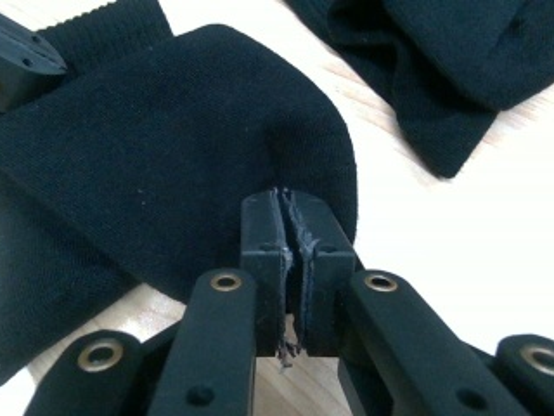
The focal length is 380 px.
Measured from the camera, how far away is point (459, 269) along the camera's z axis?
4.62 inches

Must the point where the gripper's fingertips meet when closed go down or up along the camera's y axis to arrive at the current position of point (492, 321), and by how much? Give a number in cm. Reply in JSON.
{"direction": "down", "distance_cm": 2.4}

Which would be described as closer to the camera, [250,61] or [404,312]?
[404,312]

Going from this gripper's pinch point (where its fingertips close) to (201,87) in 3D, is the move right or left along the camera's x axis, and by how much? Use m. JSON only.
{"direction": "left", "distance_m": 0.019}

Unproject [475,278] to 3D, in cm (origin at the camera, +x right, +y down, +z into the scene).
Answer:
(5.8, 2.1, 11.7)

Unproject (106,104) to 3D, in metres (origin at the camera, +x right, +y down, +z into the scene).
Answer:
(-0.044, -0.027, 0.094)

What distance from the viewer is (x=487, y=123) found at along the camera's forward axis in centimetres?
13.5

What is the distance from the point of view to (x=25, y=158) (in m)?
0.085

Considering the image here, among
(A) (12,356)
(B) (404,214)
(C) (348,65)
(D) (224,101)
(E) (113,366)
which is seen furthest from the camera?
(C) (348,65)

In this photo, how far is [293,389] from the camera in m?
0.098

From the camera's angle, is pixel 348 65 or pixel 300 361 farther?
pixel 348 65

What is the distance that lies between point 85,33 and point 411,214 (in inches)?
4.77

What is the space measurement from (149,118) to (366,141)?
7.5 cm

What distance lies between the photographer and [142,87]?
0.321ft

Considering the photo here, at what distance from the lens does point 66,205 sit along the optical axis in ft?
0.280

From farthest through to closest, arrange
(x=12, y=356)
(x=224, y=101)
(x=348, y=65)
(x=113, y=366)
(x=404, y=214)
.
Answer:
1. (x=348, y=65)
2. (x=404, y=214)
3. (x=224, y=101)
4. (x=12, y=356)
5. (x=113, y=366)

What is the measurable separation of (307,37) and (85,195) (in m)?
0.112

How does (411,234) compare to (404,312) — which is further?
(411,234)

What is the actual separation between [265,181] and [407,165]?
0.058 metres

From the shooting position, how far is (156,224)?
9.1 cm

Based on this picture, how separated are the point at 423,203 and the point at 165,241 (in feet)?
0.273

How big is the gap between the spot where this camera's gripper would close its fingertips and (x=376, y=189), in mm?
40

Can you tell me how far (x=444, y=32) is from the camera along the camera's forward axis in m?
0.130

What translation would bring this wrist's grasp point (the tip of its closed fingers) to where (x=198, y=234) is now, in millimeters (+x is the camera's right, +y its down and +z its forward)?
(-19, -2, -18)

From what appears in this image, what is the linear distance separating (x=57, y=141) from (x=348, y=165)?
0.075 metres

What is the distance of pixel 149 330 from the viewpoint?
9.0 cm

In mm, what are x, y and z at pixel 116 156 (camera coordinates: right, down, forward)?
(-41, -13, 92)
